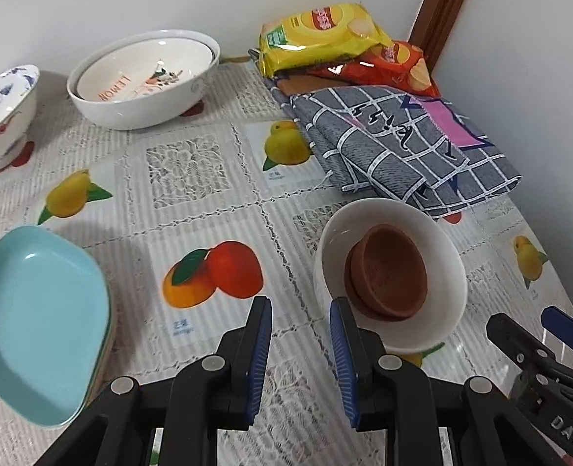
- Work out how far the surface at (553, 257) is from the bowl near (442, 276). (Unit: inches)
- The distance is about 15.7 inches.
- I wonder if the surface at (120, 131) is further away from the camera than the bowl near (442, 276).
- Yes
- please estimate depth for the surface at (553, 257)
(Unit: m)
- The surface at (553, 257) sits about 0.394 meters away.
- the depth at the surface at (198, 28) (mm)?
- Maybe 375 millimeters.
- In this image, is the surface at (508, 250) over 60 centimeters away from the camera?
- No
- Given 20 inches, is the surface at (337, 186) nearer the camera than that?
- Yes
